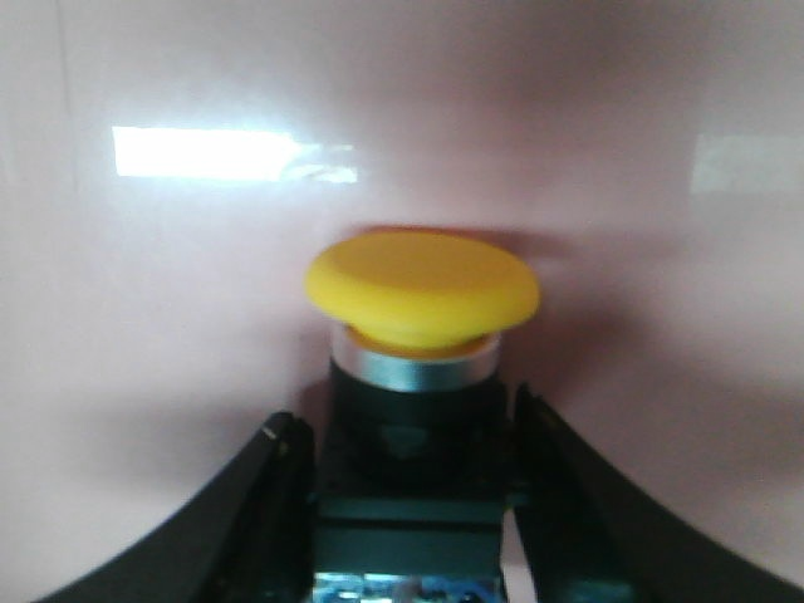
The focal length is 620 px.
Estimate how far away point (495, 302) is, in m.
0.10
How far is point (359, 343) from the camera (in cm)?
9.9
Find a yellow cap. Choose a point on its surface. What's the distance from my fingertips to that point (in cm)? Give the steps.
Where the fingertips would meet: at (414, 456), depth ≈ 11.7 cm
Yellow cap: at (415, 289), depth ≈ 9.5 cm
Forward = object depth − fingertip depth = 9.5 − 11.7 = -2.2 cm
Right of the fingertips ≈ 0.0 cm
Down from the fingertips ≈ -3.2 cm
Total distance = √(forward² + right² + down²) = √((-2.2)² + 0.0² + (-3.2)²) = 3.9 cm
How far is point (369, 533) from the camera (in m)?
0.10
